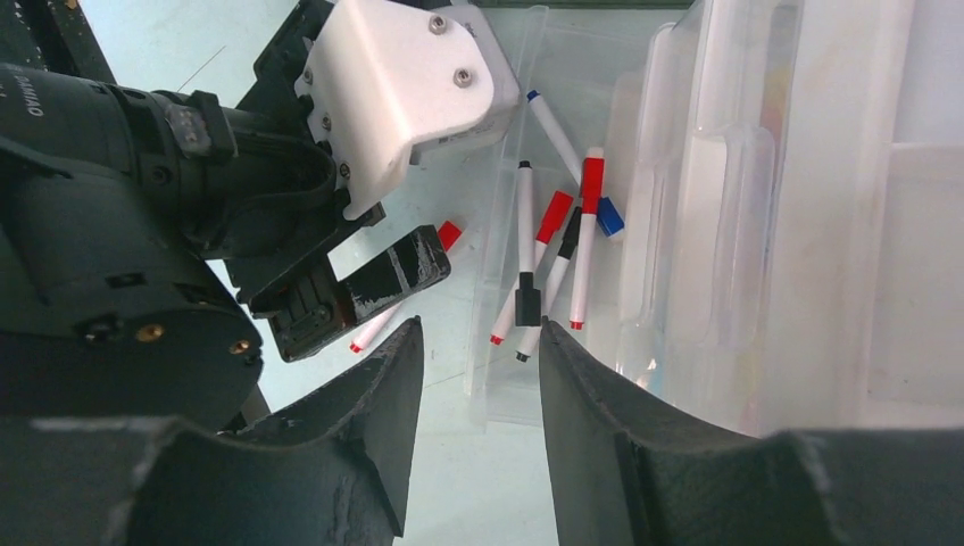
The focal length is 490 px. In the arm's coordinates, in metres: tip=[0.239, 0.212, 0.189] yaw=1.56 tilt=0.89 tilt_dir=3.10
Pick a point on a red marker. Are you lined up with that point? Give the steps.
Red marker: at (593, 165)
Going straight down, the gripper lands at: (472, 298)
Offset right in the picture ≈ 0.073 m
Offset up in the picture ≈ 0.082 m
Picture right, in the arm's axes = (cos(yaw), sin(yaw)) = (cos(1.56), sin(1.56)) = (0.011, 1.000)
Picture up, in the arm's axes = (-sin(yaw), cos(yaw)) = (-1.000, 0.011)
Move = offset right · picture right + offset up · picture up = 0.073 · (0.011, 1.000) + 0.082 · (-1.000, 0.011) = (-0.081, 0.074) m
Goal = tip + move = (0.239, 0.212) + (-0.081, 0.074) = (0.158, 0.286) m
Length of the move = √((-0.081)² + 0.074²) = 0.110 m
Lined up (within 0.02 m)? 0.110 ≥ 0.02, so no
